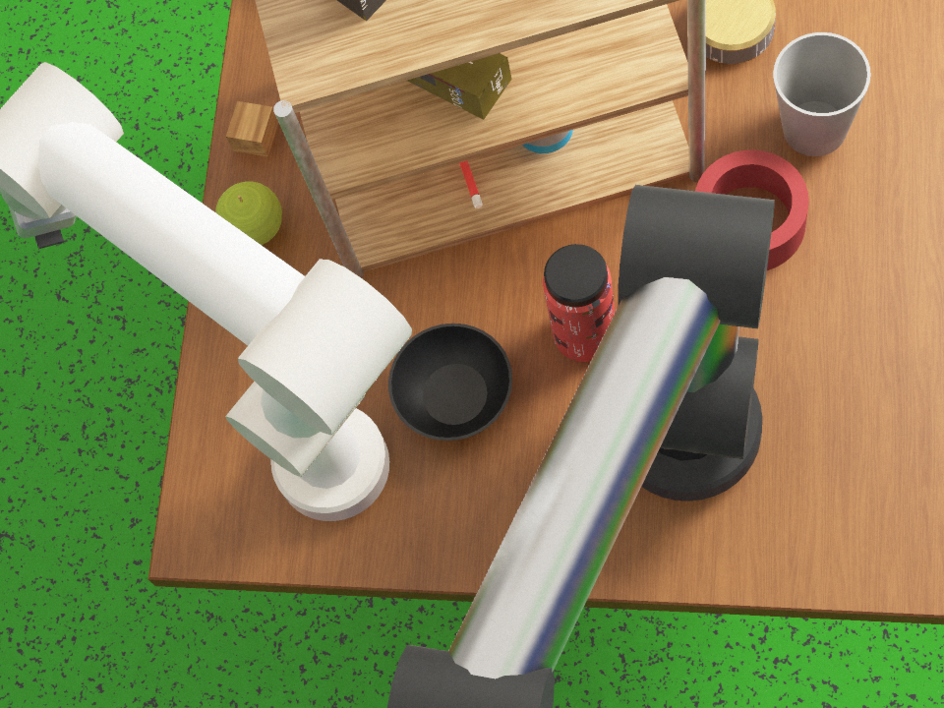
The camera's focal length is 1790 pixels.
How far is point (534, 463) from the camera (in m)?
1.657
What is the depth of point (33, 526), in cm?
236.4
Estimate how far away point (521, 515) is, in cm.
139.5
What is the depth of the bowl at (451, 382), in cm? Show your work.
True span ≈ 11.5 cm
Endpoints: (388, 382), (511, 382)
Span in the image = 511 - 388 = 123 px
Depth = focal length × true span / span in the image = 1790 × 11.5 / 123 = 167.4 cm
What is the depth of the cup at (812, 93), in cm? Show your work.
True span ≈ 11.5 cm
Endpoints: (789, 145), (839, 35)
Span in the image = √((839 - 789)² + (145 - 35)²) = 121 px
Depth = focal length × true span / span in the image = 1790 × 11.5 / 121 = 170.1 cm
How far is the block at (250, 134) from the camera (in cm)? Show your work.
True span ≈ 4.8 cm
Endpoints: (248, 152), (256, 105)
Span in the image = √((256 - 248)² + (152 - 105)²) = 48 px
Depth = focal length × true span / span in the image = 1790 × 4.8 / 48 = 179.0 cm
